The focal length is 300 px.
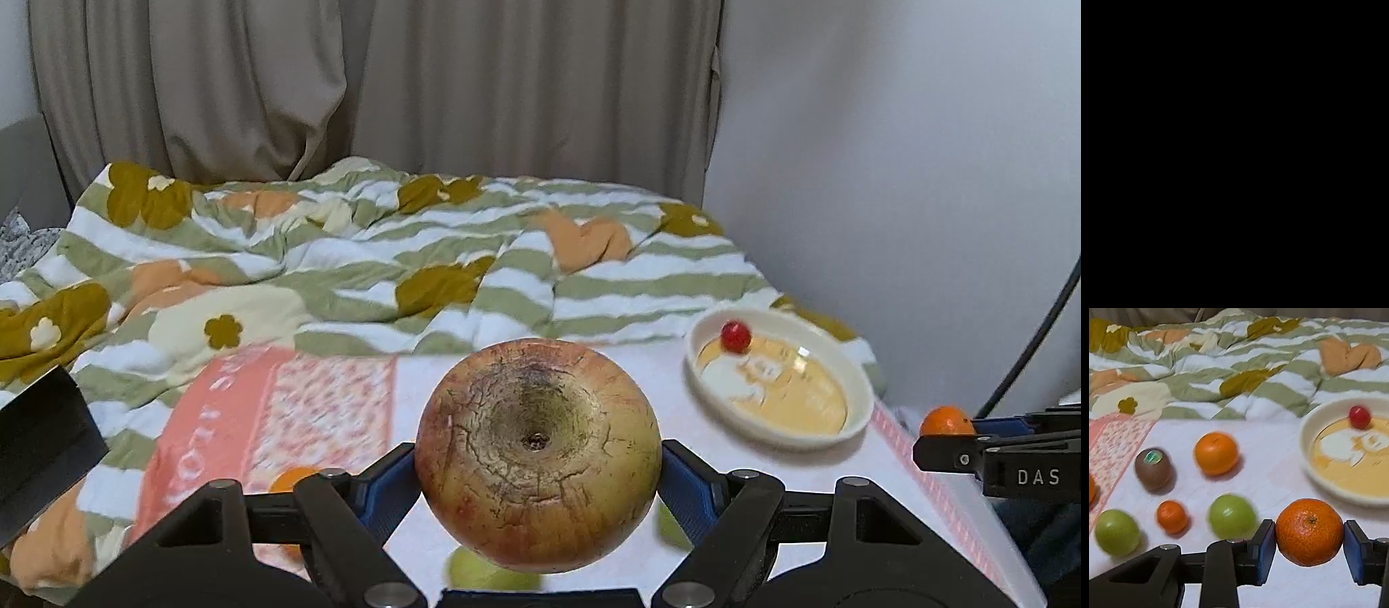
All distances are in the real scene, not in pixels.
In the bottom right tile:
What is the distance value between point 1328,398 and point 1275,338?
18.05 inches

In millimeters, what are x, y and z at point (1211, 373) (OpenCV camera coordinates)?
(-96, -272, 973)

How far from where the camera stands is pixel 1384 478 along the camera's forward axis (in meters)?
0.338

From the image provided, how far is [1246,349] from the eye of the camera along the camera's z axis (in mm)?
1074

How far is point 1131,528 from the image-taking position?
12.63 inches

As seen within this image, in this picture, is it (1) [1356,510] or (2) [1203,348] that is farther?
(2) [1203,348]

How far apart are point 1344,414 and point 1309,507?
0.329 m

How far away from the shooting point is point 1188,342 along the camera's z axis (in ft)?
3.768

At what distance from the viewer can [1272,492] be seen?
365 millimetres

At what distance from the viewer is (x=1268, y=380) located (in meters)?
0.827

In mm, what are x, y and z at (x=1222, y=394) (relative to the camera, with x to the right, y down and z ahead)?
(-50, -186, 888)

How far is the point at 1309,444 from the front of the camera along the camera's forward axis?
39.1 centimetres

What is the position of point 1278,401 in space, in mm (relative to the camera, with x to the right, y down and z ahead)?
(99, -144, 763)

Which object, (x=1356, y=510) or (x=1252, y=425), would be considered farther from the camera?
(x=1252, y=425)

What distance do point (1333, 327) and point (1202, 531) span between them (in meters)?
1.108

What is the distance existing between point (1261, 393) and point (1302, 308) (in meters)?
0.882

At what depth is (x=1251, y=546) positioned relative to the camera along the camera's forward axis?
0.107m

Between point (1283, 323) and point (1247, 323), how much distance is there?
16.9cm

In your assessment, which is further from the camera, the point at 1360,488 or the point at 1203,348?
the point at 1203,348

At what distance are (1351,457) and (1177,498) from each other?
0.229m

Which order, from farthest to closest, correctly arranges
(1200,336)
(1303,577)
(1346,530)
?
(1200,336), (1303,577), (1346,530)

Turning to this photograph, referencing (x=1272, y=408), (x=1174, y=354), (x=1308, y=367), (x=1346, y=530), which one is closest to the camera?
(x=1346, y=530)

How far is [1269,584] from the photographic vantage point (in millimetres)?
282
